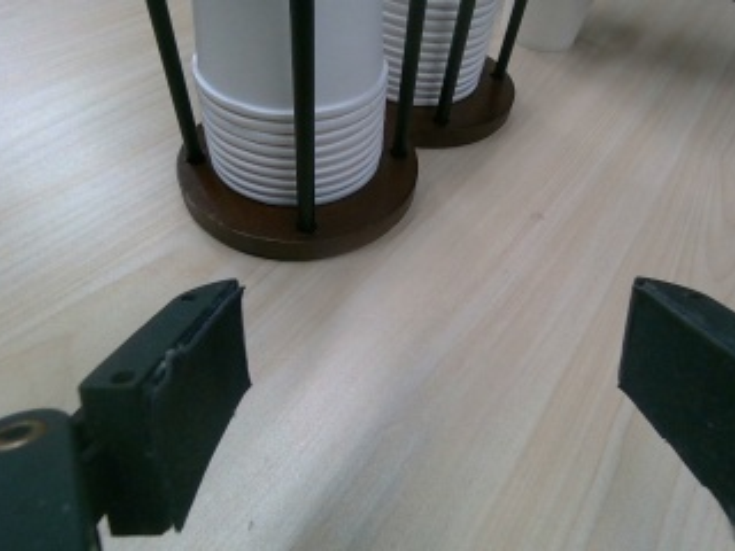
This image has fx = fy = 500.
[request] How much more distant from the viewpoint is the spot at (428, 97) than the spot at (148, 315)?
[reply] around 7.3cm
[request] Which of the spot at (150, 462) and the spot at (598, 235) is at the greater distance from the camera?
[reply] the spot at (598, 235)
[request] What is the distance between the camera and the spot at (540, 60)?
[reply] around 33.1cm
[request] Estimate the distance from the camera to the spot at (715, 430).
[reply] around 7.1cm
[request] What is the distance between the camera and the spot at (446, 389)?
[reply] around 17.2cm
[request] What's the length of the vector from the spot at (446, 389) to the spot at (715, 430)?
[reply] around 10.6cm
